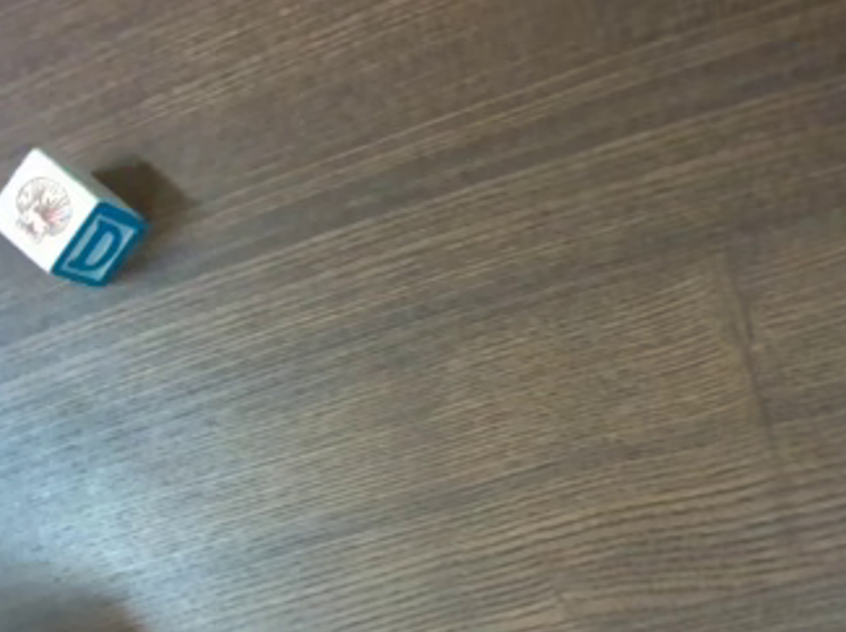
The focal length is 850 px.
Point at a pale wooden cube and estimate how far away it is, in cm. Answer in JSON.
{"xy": [63, 219], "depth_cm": 27.1}
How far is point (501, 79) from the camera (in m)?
0.28
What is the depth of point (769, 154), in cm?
26.5
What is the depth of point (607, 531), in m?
0.27
